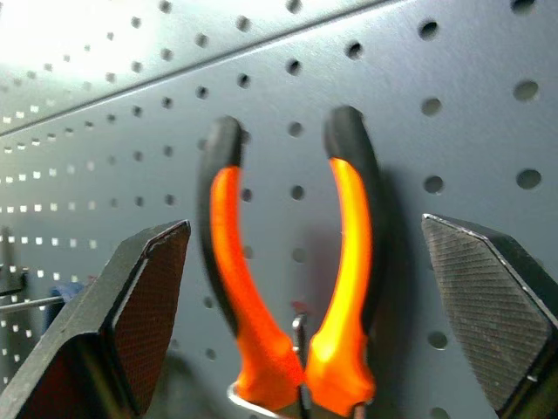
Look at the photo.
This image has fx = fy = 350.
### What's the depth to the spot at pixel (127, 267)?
Roughly 69 mm.

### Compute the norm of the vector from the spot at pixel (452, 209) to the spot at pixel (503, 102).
That's roughly 40 mm.

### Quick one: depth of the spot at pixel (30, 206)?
It's 298 mm away.

